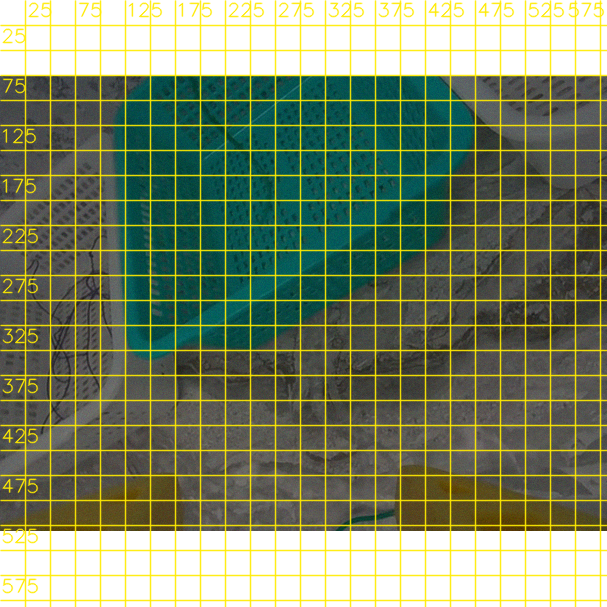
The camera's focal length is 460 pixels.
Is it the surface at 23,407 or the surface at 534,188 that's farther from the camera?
the surface at 23,407
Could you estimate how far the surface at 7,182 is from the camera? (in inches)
approximately 22.3 inches
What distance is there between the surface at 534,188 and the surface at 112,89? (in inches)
approximately 18.1 inches
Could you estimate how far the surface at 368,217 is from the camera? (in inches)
approximately 10.1 inches
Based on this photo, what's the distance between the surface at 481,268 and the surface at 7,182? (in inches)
approximately 22.6 inches
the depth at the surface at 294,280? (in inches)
approximately 10.6 inches
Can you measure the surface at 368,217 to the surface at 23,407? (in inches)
approximately 17.5 inches
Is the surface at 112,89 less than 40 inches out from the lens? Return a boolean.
true
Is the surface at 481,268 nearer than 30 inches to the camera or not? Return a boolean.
true
